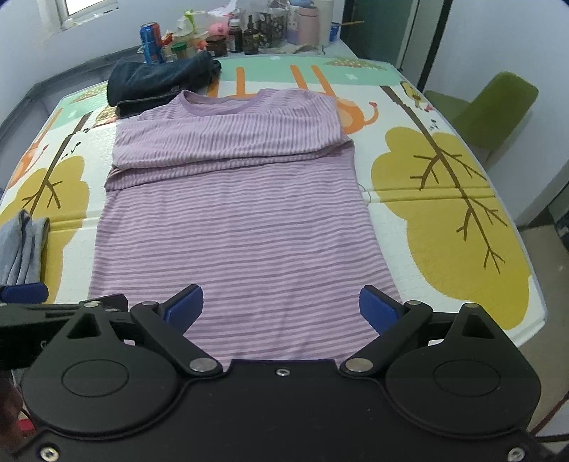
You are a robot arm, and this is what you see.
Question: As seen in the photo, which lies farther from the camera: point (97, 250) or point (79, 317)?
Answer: Point (97, 250)

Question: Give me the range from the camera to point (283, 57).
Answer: ~70.8cm

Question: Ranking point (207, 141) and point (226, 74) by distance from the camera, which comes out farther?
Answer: Point (226, 74)

